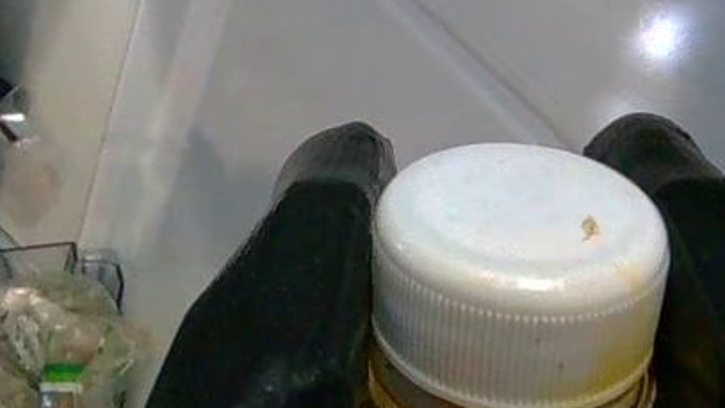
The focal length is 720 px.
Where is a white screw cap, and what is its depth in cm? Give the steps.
Position in the image: (521, 264)
Edges: (374, 281), (663, 281)
Apparent size = 663 - 374 = 289 px
Physical size ≈ 2.6 cm
Depth = focal length · physical size / apparent size = 720 · 2.6 / 289 = 6.5 cm
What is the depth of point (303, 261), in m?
0.063
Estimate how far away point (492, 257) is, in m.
0.062
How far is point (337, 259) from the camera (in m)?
0.063
